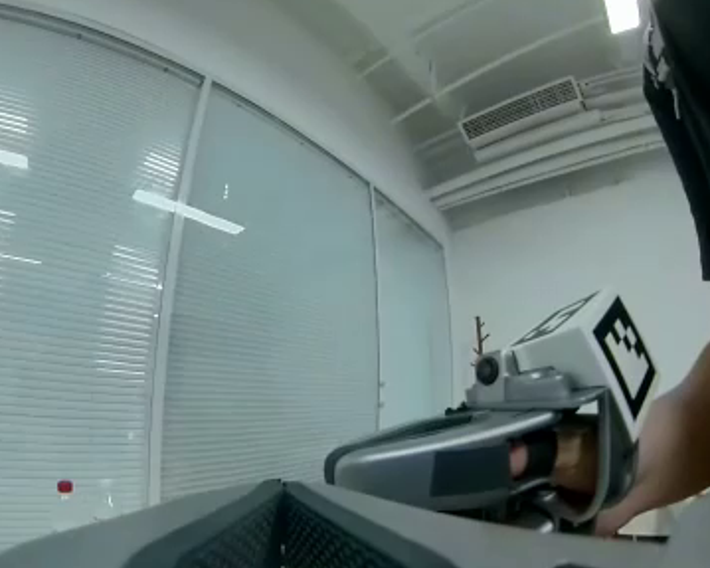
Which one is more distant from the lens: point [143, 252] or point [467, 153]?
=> Point [467, 153].
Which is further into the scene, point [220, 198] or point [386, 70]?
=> Point [386, 70].
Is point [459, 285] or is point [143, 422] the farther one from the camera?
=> Point [459, 285].
